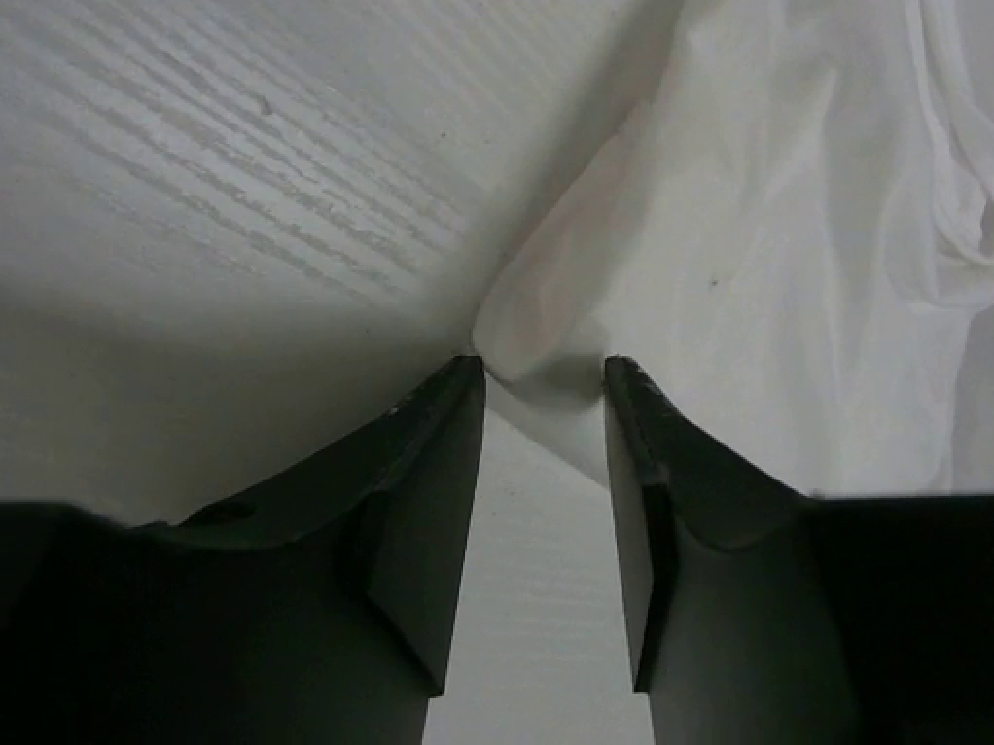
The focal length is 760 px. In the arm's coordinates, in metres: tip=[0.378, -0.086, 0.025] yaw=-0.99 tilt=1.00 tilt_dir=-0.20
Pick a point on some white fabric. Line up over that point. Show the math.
White fabric: pixel (794, 230)
Where the gripper would land: (504, 362)
Gap right in the image ≈ 0.123 m
Gap up in the image ≈ 0.012 m
Image right, in the arm's axes = (cos(yaw), sin(yaw)) = (cos(-0.99), sin(-0.99)) = (0.549, -0.836)
Image up, in the arm's axes = (-sin(yaw), cos(yaw)) = (0.836, 0.549)
Move = gap right * image right + gap up * image up = 0.123 * (0.549, -0.836) + 0.012 * (0.836, 0.549) = (0.078, -0.096) m
Goal = tip + move = (0.378, -0.086) + (0.078, -0.096) = (0.456, -0.182) m
Length of the move = sqrt(0.078^2 + (-0.096)^2) = 0.124 m
Lined up to begin with (within 0.02 m)? 0.124 >= 0.02, so no
